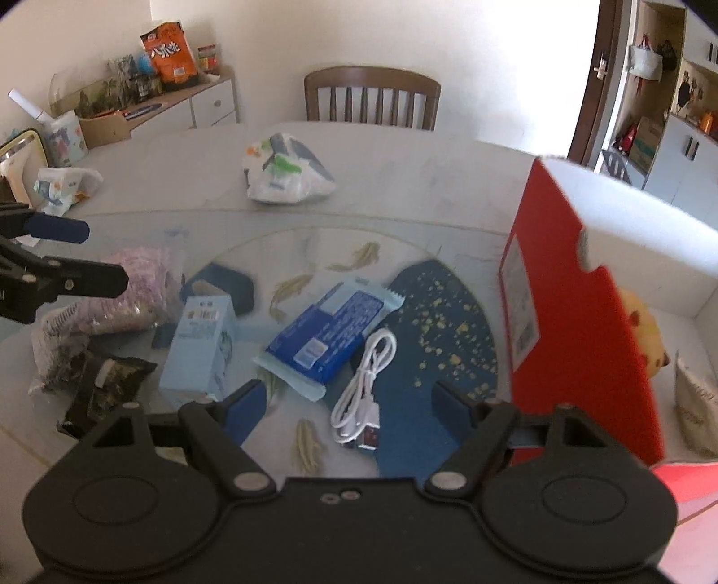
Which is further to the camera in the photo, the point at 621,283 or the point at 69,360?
the point at 621,283

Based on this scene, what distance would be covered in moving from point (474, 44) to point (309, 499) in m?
1.24

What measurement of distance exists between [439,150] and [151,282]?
425 mm

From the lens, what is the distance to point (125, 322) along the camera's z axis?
19.6 cm

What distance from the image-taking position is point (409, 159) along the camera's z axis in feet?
1.37

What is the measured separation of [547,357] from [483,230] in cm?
19.3

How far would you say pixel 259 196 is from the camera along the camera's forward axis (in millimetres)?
309

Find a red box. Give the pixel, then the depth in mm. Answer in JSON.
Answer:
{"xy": [579, 324], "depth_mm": 124}

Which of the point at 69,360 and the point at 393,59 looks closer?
the point at 69,360

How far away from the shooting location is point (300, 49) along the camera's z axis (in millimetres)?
889

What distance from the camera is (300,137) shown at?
1.553ft

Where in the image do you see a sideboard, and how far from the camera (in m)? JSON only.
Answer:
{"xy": [180, 99], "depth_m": 0.726}

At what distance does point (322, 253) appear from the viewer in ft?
0.92

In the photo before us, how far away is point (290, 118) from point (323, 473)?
1.25 meters

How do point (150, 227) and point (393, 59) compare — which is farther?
point (393, 59)

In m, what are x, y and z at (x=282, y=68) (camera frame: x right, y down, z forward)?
(-0.246, -0.843, 0.949)

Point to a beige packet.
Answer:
[696, 404]

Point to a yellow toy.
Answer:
(646, 328)

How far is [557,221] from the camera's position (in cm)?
15.7

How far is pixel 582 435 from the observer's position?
2.72 inches

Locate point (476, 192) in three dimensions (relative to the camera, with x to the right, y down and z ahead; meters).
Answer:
(0.150, -0.137, 0.364)

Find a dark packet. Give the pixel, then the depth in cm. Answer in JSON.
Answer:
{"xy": [108, 387], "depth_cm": 15.3}

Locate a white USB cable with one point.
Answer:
(366,373)
